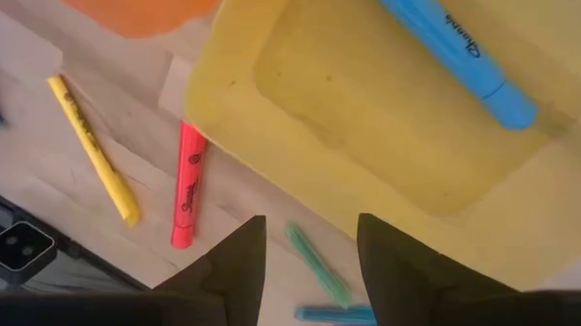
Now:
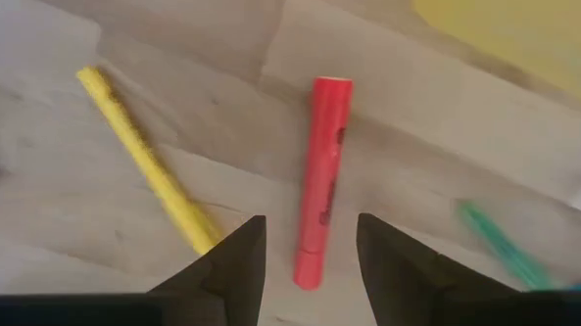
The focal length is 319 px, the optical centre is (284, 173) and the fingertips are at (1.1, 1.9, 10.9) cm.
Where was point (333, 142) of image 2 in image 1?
[188, 162]
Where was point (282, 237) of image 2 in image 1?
[171, 211]
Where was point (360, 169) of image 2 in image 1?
[222, 181]
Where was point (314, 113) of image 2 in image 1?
[180, 140]
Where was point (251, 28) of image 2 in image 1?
[152, 75]
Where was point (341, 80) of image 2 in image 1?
[189, 126]
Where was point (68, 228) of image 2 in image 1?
[46, 166]
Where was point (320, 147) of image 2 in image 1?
[182, 163]
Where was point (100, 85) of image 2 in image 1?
[60, 89]
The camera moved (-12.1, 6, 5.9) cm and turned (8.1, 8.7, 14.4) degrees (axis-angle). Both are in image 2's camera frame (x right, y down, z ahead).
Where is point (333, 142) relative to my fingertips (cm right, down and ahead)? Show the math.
Match in image 1: (188, 162)
Lens distortion: small
Corrected for the turn = (188, 162) rotated by (-8.1, -8.7, -14.4) degrees = (137, 240)
Shift in x = 137 - 333 = -196 px
Pixels from centre = 137 - 284 = -147 px
Depth = (focal length * move right - pixels from centre * move ahead) / shift = (319 * (-12.1) - (-147) * 5.9) / (-196) = (-3859.9 - (-867.3)) / (-196) = -2992.6 / (-196) = 15.3 cm
Right of the camera = (x - centre x) * depth / focal length = (333 - 284) * 15.3 / 319 = 2.4 cm
Down from the camera = (y - centre y) * depth / focal length = (142 - 173) * 15.3 / 319 = -1.5 cm
From the fingertips = (right, down, depth) - fingertips = (2.4, -1.5, 15.3) - (1.1, 1.9, 10.9) = (1.3, -3.4, 4.4) cm
Would the fingertips close on that exact spot? no
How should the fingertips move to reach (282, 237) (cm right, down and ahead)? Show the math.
Match in image 1: (171, 211)
Lens distortion: small
Corrected for the turn = (171, 211) rotated by (-8.1, -8.7, -14.4) degrees = (129, 298)
Shift in x = 129 - 282 = -153 px
Pixels from centre = 129 - 284 = -155 px
Depth = (focal length * move right - pixels from centre * move ahead) / shift = (319 * (-12.1) - (-155) * 5.9) / (-153) = (-3859.9 - (-914.5)) / (-153) = -2945.4 / (-153) = 19.3 cm
Right of the camera = (x - centre x) * depth / focal length = (282 - 284) * 19.3 / 319 = -0.1 cm
Down from the camera = (y - centre y) * depth / focal length = (237 - 173) * 19.3 / 319 = 3.9 cm
From the fingertips = (right, down, depth) - fingertips = (-0.1, 3.9, 19.3) - (1.1, 1.9, 10.9) = (-1.2, 2.0, 8.4) cm
Would the fingertips close on that exact spot? no
